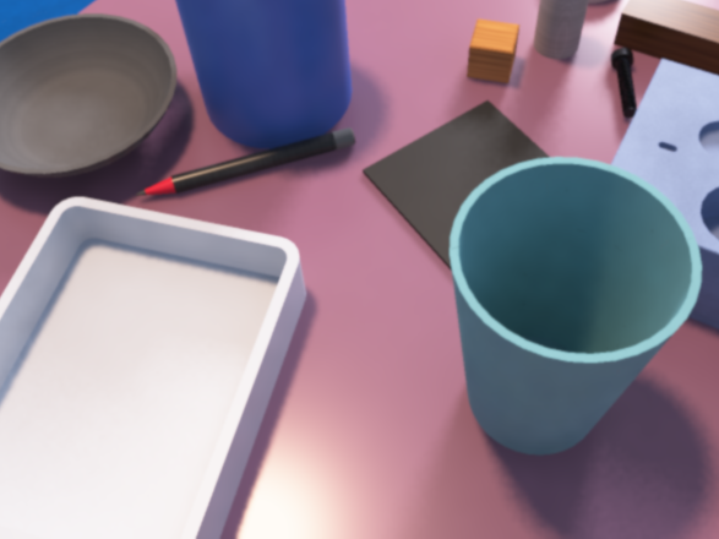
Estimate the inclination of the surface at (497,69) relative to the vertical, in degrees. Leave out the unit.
0
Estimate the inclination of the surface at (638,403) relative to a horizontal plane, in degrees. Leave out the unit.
0
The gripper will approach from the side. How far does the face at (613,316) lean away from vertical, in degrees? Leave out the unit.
7
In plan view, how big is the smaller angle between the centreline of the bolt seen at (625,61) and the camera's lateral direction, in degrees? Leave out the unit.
86
